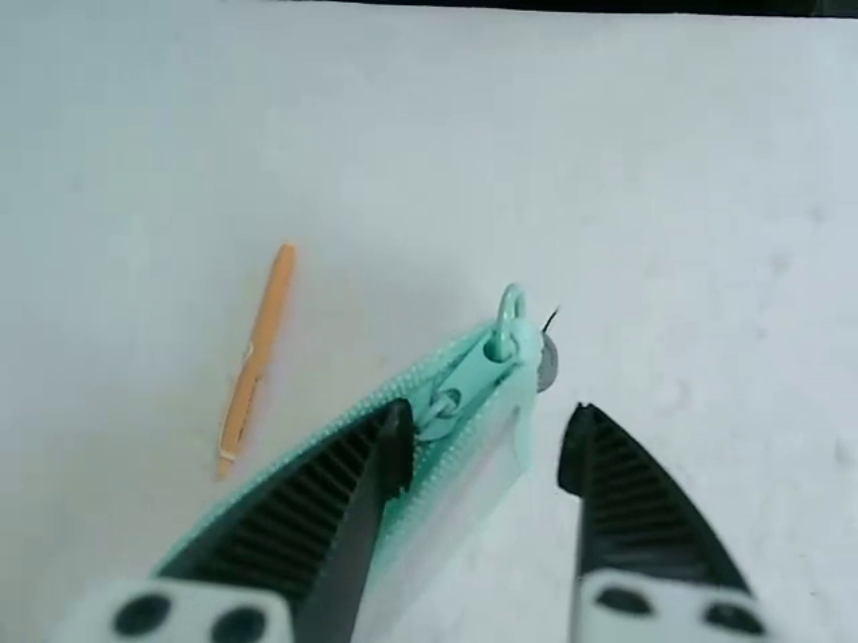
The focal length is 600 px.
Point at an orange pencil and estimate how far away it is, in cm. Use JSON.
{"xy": [263, 335], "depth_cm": 34.9}
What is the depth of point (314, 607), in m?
0.082
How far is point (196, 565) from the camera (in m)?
0.083
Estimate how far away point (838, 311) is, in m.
0.302
